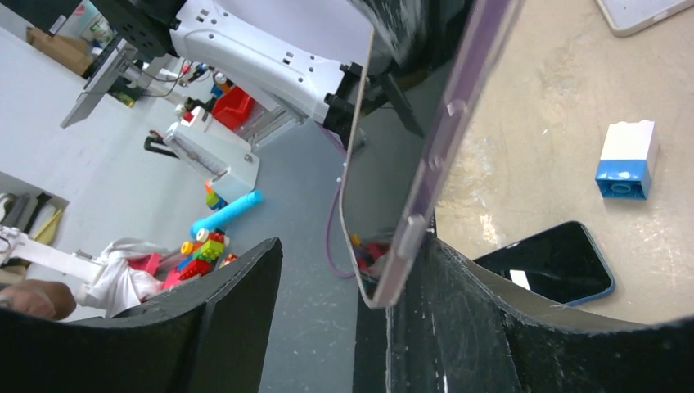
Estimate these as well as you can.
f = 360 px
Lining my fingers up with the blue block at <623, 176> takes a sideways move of 220 mm to the right.
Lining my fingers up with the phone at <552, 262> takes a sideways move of 178 mm to the right.
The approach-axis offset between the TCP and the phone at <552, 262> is 92 mm.
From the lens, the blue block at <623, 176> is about 284 mm away.
